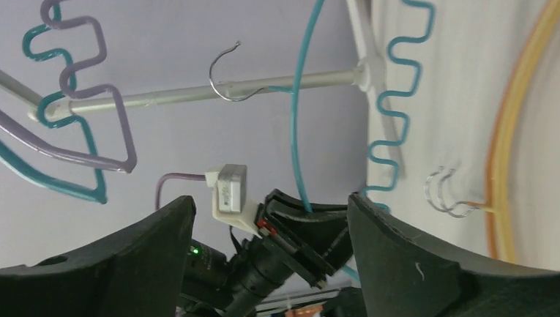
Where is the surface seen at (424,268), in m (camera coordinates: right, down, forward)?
(0.034, 0.026, 0.074)

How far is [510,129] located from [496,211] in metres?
0.08

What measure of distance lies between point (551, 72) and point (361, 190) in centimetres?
53.5

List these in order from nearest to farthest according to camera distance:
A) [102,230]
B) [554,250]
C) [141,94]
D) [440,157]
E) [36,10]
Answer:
[554,250]
[440,157]
[141,94]
[36,10]
[102,230]

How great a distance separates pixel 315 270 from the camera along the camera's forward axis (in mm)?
323

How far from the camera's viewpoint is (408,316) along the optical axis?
8.3cm

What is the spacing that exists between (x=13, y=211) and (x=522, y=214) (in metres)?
0.87

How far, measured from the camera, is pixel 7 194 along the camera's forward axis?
2.076 feet

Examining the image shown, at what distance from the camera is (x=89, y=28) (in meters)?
0.55

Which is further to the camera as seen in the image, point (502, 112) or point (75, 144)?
point (75, 144)

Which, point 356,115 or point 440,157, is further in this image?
point 356,115

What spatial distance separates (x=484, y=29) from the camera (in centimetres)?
31.0

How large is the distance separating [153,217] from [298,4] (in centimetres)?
57.4

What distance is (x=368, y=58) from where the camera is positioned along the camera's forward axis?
0.53 m

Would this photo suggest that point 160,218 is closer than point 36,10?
Yes

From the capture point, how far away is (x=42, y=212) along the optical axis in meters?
0.66

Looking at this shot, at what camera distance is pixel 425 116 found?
42.6cm

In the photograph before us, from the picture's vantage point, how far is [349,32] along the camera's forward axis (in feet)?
2.04

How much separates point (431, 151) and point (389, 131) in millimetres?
101

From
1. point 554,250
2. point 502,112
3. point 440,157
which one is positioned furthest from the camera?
point 440,157

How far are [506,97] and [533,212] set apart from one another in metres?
0.10

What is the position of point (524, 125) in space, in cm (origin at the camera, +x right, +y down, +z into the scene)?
(21.3, -2.9, 27.9)

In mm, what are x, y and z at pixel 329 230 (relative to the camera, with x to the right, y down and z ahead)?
(51, 75, 325)
